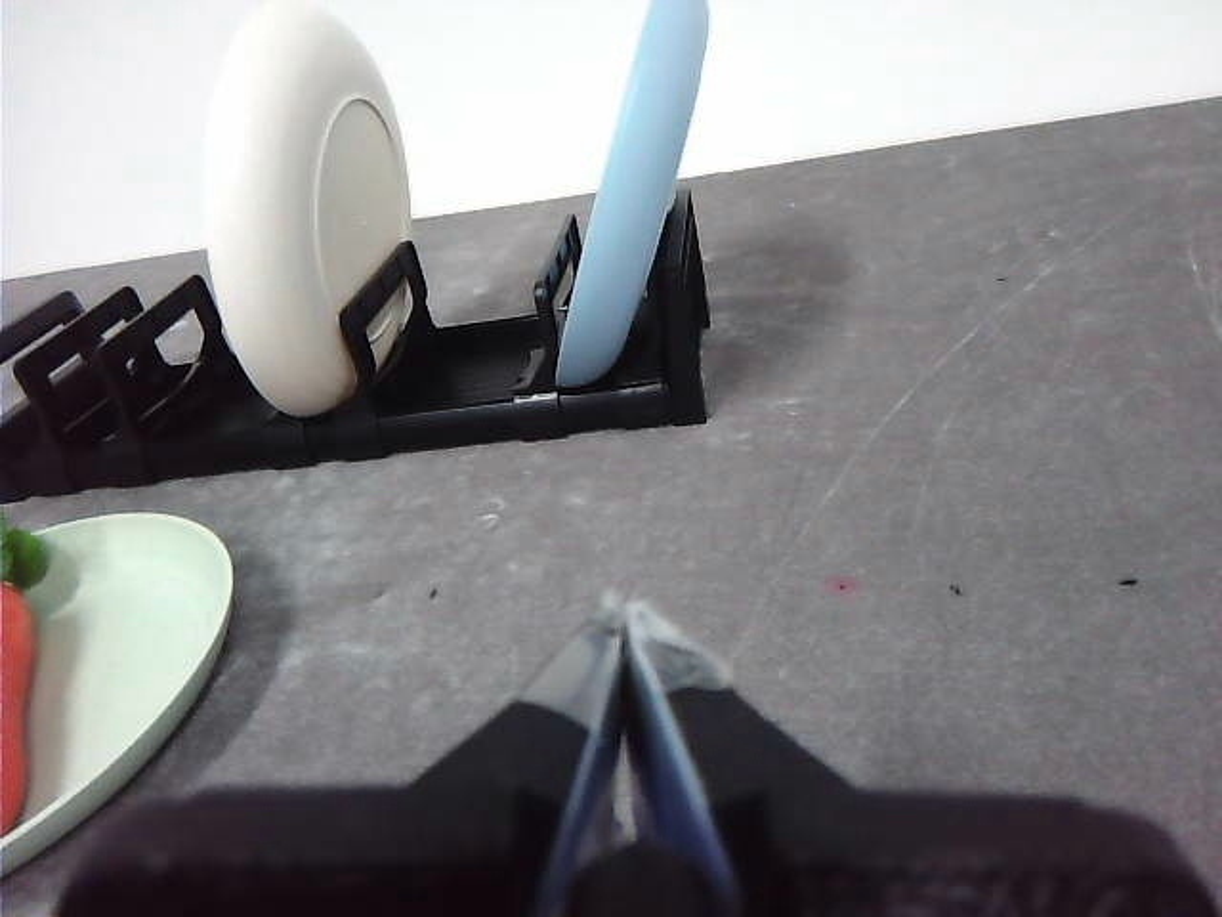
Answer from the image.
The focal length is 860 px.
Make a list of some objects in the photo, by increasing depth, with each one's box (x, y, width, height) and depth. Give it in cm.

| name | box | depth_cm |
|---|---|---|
| white plate | [558, 0, 150, 388] | 33.3 |
| white plate | [0, 514, 233, 359] | 36.8 |
| white plate | [204, 0, 207, 416] | 37.0 |
| red toy vegetable | [0, 518, 48, 315] | 38.1 |
| black dish rack | [0, 189, 708, 313] | 45.2 |

